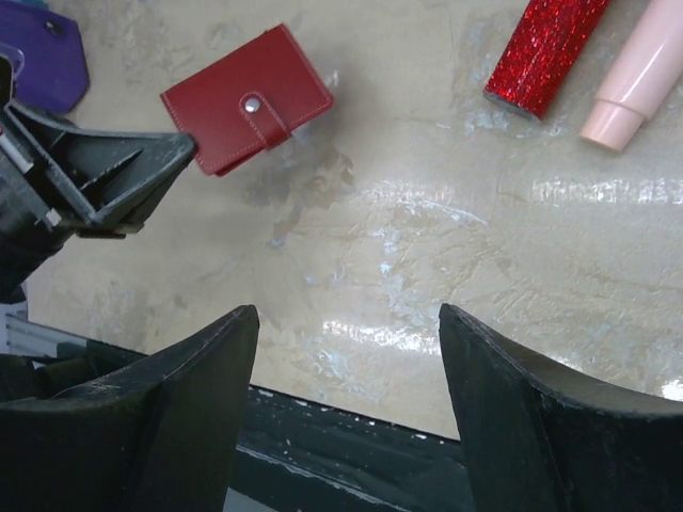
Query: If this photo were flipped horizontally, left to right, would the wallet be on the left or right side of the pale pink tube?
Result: Right
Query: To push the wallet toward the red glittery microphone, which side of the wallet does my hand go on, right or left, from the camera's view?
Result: Left
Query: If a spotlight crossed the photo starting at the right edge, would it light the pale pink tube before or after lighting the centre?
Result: Before
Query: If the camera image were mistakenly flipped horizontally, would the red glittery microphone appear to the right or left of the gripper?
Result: Left
